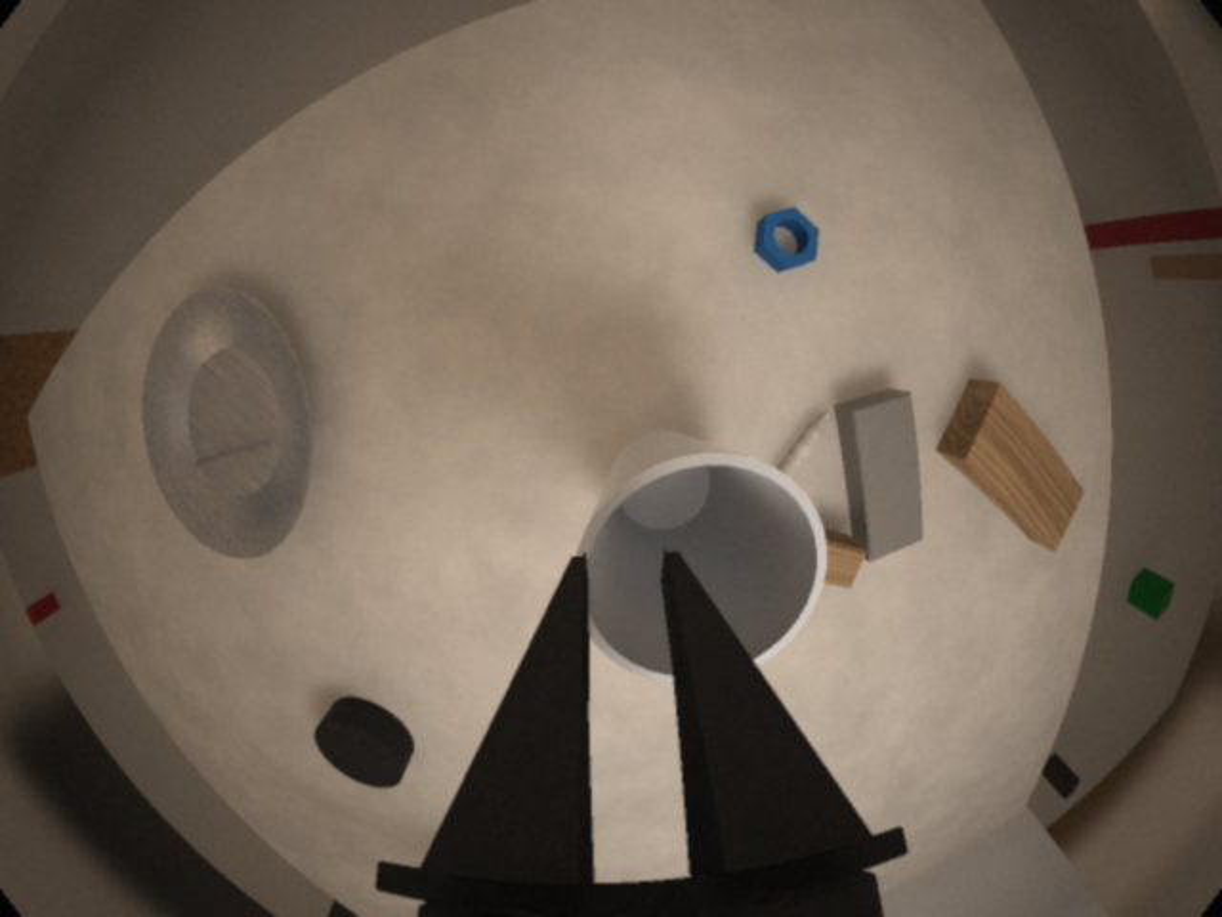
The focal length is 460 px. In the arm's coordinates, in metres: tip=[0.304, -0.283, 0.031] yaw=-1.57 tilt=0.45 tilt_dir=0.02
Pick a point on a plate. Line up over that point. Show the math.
Plate: pixel (220, 407)
Spot straight below the gripper: (616, 477)
Gap right in the image ≈ -0.221 m
Gap up in the image ≈ 0.044 m
Image right, in the arm's axes = (cos(yaw), sin(yaw)) = (cos(-1.57), sin(-1.57)) = (0.001, -1.000)
Image up, in the arm's axes = (-sin(yaw), cos(yaw)) = (1.000, 0.001)
Move = gap right × image right + gap up × image up = -0.221 × (0.001, -1.000) + 0.044 × (1.000, 0.001) = (0.044, 0.221) m
Target = tip + move = (0.304, -0.283) + (0.044, 0.221) = (0.348, -0.062) m
Length of the move = √(0.044² + 0.221²) = 0.225 m
Lined up to begin with (within 0.02 m)? 0.225 ≥ 0.02, so no
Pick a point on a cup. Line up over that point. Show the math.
Cup: pixel (718, 539)
Spot straight below the gripper: (616, 477)
Gap right in the image ≈ 0.040 m
Gap up in the image ≈ -0.023 m
Image right, in the arm's axes = (cos(yaw), sin(yaw)) = (cos(-1.57), sin(-1.57)) = (0.001, -1.000)
Image up, in the arm's axes = (-sin(yaw), cos(yaw)) = (1.000, 0.001)
Move = gap right × image right + gap up × image up = 0.040 × (0.001, -1.000) + (-0.023) × (1.000, 0.001) = (-0.023, -0.040) m
Target = tip + move = (0.304, -0.283) + (-0.023, -0.040) = (0.281, -0.323) m
Length of the move = √((-0.023)² + (-0.040)²) = 0.046 m
Lined up to begin with (within 0.02 m)? 0.046 ≥ 0.02, so no
